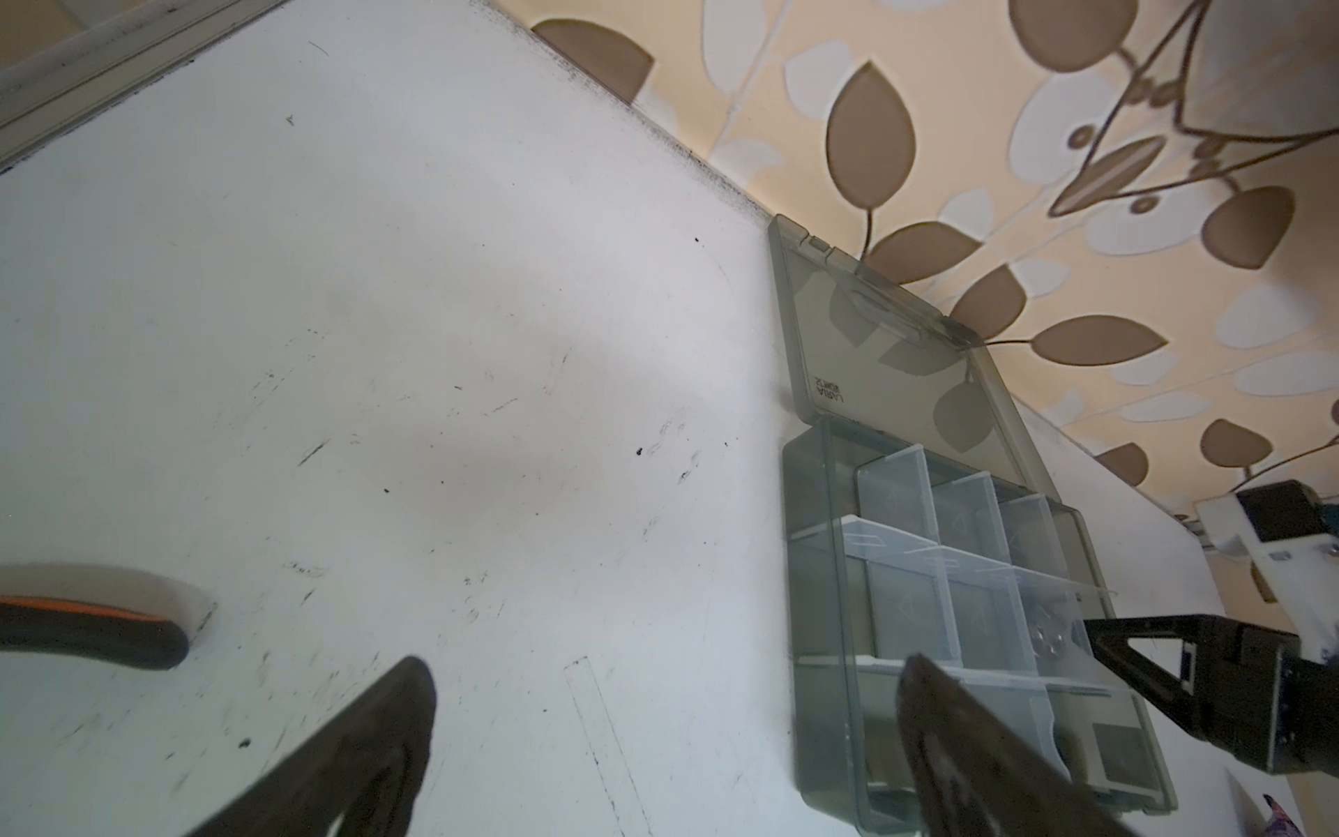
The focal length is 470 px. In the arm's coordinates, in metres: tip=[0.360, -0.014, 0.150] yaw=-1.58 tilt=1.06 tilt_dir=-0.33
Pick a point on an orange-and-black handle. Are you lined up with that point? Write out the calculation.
Orange-and-black handle: pixel (137, 646)
Going straight down, the gripper lands at: (508, 690)
Offset right in the image ≈ -0.118 m
Offset up in the image ≈ 0.010 m
Image right, in the arm's axes = (cos(yaw), sin(yaw)) = (cos(-1.58), sin(-1.58)) = (-0.009, -1.000)
Image up, in the arm's axes = (-sin(yaw), cos(yaw)) = (1.000, -0.009)
Move = offset right × image right + offset up × image up = -0.118 × (-0.009, -1.000) + 0.010 × (1.000, -0.009) = (0.011, 0.118) m
Goal = tip + move = (0.360, -0.014) + (0.011, 0.118) = (0.371, 0.104) m
Distance to move = √(0.011² + 0.118²) = 0.119 m
Lined up (within 0.02 m)? 0.119 ≥ 0.02, so no
